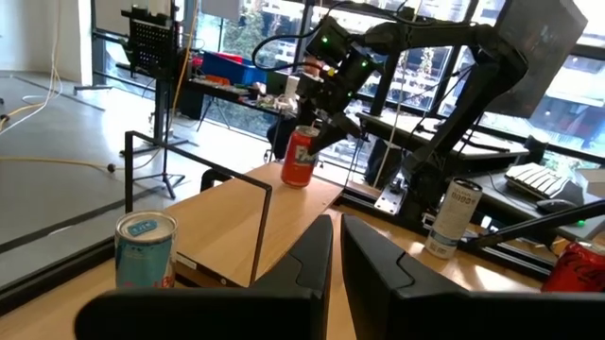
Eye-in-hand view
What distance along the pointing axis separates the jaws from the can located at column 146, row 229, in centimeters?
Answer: 14cm
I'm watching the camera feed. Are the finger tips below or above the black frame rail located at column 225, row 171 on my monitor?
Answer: below
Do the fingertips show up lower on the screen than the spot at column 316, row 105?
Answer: yes
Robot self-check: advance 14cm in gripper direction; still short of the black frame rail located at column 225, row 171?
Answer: yes
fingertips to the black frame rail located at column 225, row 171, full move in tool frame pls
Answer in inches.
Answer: left 4in, then down 2in, then forward 8in
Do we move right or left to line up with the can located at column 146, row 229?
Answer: left
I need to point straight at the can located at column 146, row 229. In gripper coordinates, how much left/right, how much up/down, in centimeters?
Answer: left 15cm, then down 9cm
